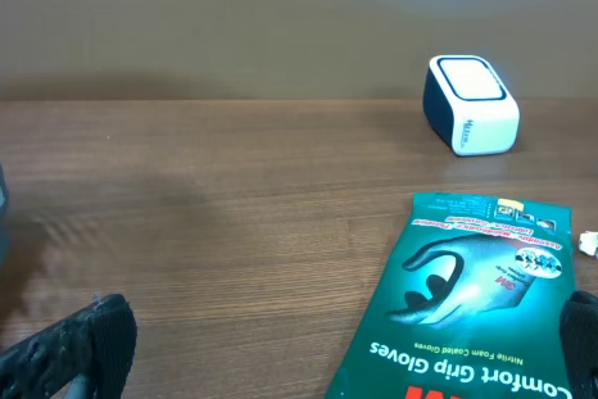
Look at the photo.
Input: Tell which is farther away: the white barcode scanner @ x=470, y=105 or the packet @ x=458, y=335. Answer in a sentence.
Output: Given the white barcode scanner @ x=470, y=105 and the packet @ x=458, y=335, the farther one from the lens is the white barcode scanner.
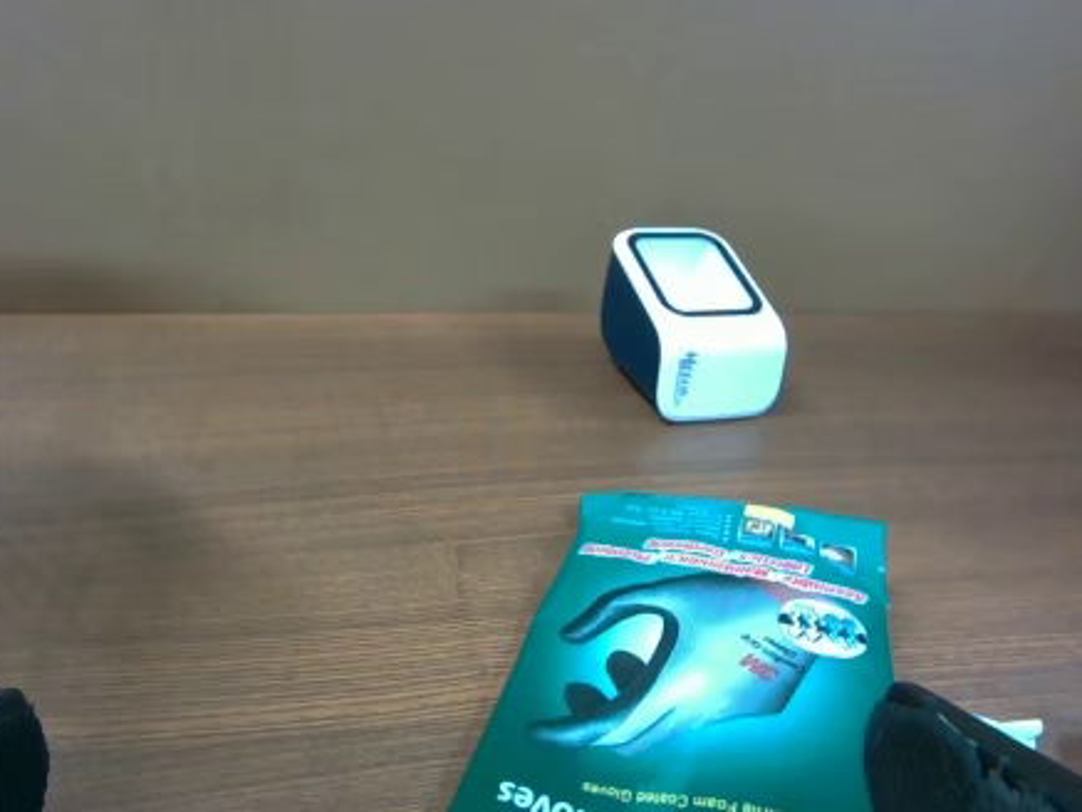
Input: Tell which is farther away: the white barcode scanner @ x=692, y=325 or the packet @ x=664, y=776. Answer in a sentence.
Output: Given the white barcode scanner @ x=692, y=325 and the packet @ x=664, y=776, the farther one from the lens is the white barcode scanner.
